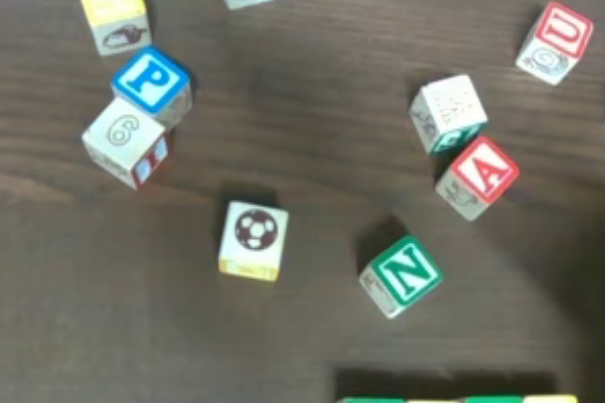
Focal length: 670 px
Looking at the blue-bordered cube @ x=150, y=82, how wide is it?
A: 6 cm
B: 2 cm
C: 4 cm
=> C: 4 cm
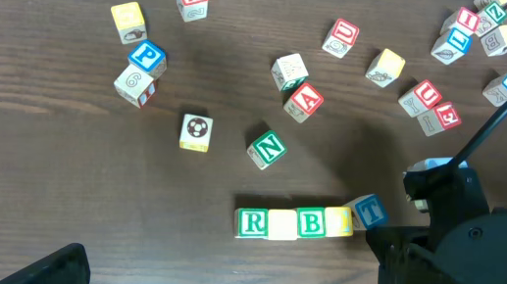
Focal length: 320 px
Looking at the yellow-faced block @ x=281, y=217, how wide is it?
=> 3 cm.
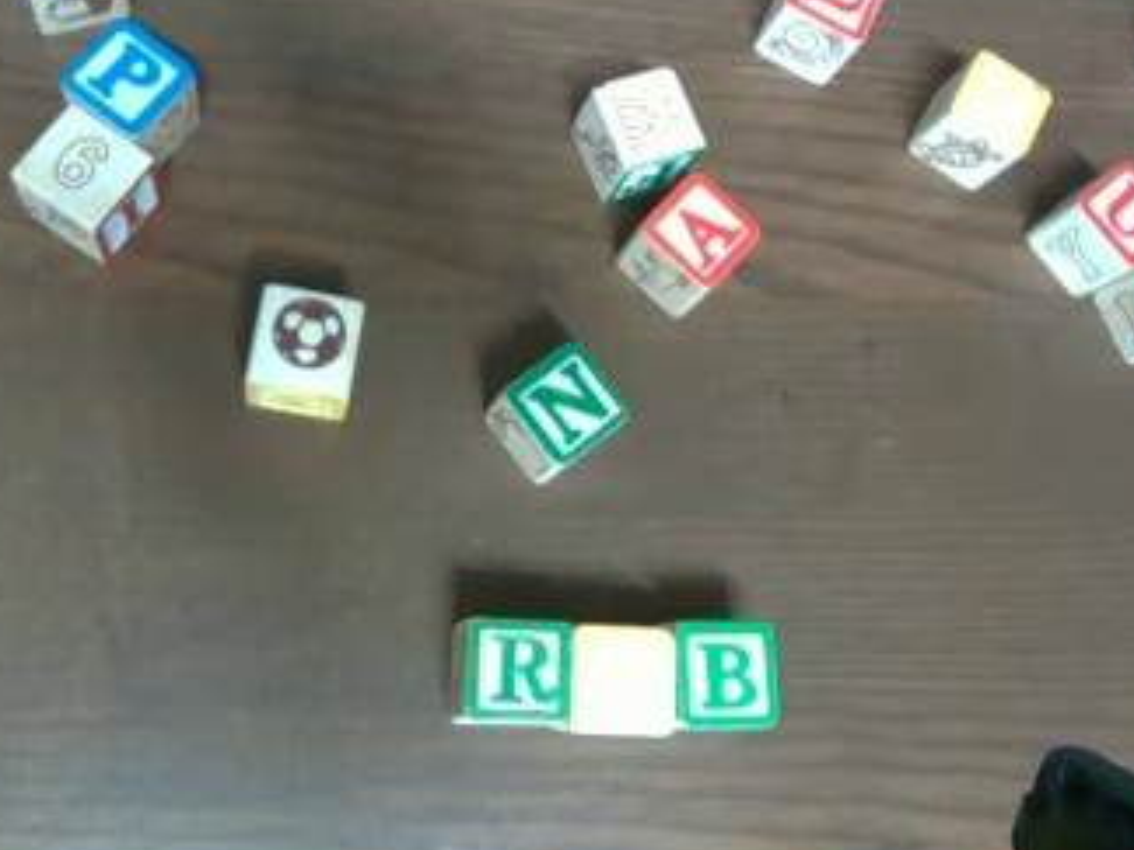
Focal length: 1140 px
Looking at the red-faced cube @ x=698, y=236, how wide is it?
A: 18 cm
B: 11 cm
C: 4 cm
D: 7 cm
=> C: 4 cm
